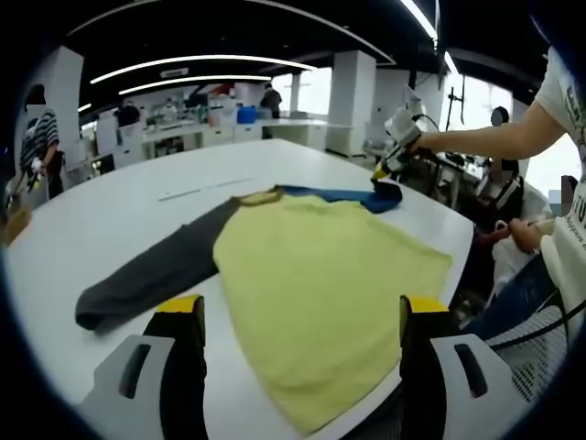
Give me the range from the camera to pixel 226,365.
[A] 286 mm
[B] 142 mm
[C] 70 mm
[B] 142 mm
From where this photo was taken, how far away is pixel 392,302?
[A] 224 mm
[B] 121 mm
[A] 224 mm
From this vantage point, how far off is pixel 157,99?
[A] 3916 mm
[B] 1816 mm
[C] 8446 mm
[A] 3916 mm
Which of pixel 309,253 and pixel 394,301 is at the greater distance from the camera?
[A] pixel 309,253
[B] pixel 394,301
[A] pixel 309,253
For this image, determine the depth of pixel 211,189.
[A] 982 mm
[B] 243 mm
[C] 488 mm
[C] 488 mm
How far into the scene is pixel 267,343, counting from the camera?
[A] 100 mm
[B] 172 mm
[B] 172 mm
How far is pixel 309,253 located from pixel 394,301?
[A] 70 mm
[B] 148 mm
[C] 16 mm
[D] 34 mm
[B] 148 mm
